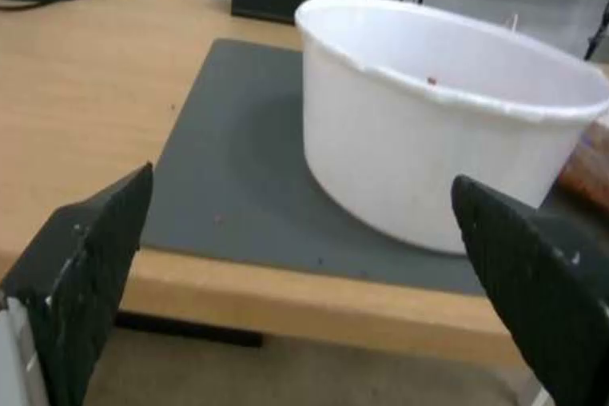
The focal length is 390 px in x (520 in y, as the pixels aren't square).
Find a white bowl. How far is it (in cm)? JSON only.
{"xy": [423, 96], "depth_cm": 21.8}
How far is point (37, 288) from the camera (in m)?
0.076
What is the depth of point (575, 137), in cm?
23.6
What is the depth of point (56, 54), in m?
0.467
